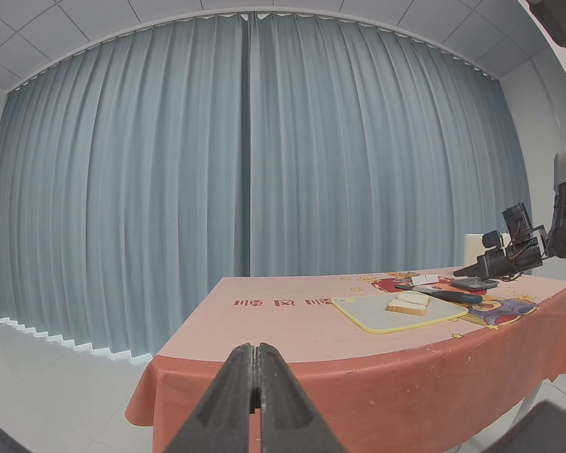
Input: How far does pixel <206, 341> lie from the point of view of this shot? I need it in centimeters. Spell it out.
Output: Twenty-seven centimetres.
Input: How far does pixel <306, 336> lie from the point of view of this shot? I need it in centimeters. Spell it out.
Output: Thirty-one centimetres.
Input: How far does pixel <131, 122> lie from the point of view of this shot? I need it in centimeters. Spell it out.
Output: Ninety-six centimetres.
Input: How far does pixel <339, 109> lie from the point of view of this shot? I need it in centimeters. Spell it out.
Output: One hundred twelve centimetres.
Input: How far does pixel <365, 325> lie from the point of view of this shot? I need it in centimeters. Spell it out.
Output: Thirty-four centimetres.
